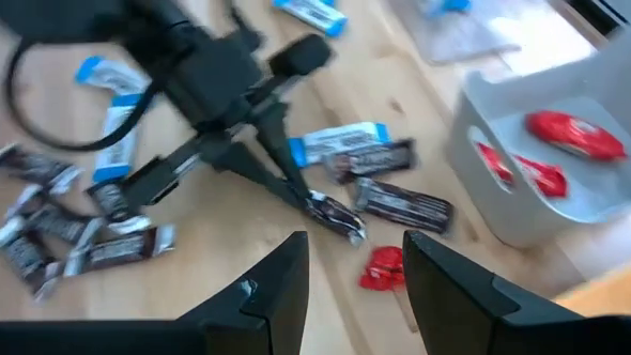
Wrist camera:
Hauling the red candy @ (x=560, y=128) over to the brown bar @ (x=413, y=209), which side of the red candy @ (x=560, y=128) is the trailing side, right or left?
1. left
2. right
2
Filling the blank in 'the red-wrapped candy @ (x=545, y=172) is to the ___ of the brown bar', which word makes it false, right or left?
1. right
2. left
2
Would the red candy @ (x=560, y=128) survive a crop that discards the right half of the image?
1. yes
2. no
2
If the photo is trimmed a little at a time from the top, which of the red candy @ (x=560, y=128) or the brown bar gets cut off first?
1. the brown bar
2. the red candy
2
